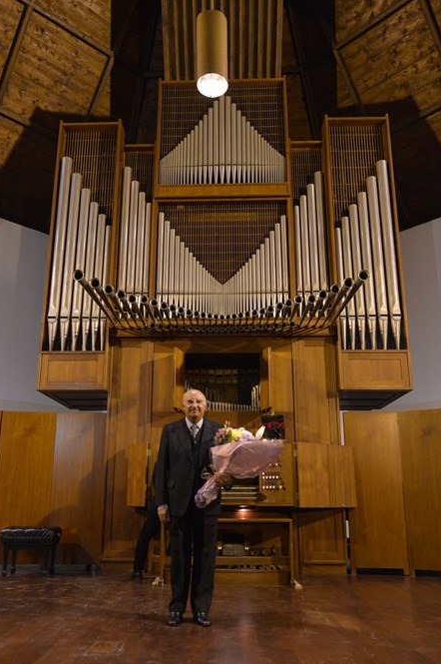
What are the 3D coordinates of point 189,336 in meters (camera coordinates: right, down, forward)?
(-0.41, 0.07, 7.54)

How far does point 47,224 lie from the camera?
10.0m

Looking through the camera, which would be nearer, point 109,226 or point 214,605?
point 214,605

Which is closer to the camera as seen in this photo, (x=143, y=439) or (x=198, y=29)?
(x=198, y=29)

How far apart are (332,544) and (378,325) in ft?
9.10

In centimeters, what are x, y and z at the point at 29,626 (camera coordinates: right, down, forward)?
(-125, 192, 365)

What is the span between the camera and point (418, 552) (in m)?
6.48

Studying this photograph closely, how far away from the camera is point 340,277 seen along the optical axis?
25.2 ft

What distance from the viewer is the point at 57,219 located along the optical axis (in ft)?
26.5

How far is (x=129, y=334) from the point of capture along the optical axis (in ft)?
24.7

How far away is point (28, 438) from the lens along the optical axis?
6.95m

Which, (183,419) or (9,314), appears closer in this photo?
(183,419)

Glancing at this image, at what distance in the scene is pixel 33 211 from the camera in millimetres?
9825

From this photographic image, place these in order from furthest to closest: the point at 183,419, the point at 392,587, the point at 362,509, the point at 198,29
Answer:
the point at 362,509, the point at 392,587, the point at 183,419, the point at 198,29

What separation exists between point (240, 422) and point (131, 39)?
21.3 ft

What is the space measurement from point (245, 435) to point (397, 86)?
732 cm

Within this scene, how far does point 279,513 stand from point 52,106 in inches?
279

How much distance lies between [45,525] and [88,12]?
733 cm

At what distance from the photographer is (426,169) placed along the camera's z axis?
9.33m

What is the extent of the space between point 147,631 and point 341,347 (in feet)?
15.1

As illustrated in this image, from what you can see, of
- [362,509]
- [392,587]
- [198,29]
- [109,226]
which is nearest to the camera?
[198,29]

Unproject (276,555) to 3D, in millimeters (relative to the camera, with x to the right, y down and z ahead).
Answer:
(590, 2339, 5948)

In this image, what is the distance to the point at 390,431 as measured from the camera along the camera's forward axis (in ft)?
22.9
